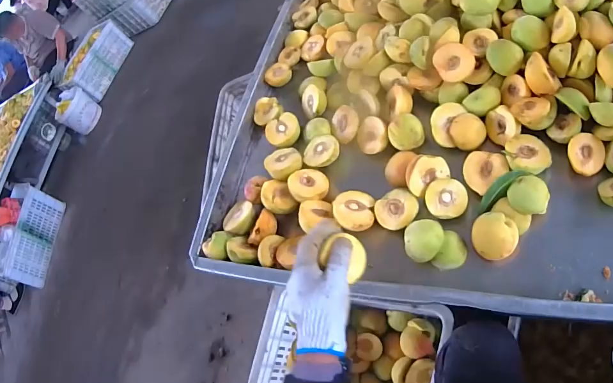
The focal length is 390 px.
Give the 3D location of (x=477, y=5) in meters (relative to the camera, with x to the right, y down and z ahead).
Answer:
(0.263, -0.299, 0.526)

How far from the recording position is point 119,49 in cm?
239.7

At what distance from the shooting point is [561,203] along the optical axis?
1.530ft

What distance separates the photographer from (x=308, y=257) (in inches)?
17.29

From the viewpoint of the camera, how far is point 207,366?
3.601 ft

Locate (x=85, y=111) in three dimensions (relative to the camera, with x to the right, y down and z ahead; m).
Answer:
(-1.390, -0.497, 2.132)

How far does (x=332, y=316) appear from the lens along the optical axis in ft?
1.272

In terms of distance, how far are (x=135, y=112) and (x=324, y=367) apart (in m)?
2.056

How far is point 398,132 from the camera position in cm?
58.2

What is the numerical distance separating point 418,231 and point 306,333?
217mm

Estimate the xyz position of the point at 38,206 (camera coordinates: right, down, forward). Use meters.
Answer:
(-1.530, 0.074, 1.845)

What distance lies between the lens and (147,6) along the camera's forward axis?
2.437m

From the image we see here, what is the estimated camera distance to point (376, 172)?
62.7 centimetres

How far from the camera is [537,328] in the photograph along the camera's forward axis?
64.6cm
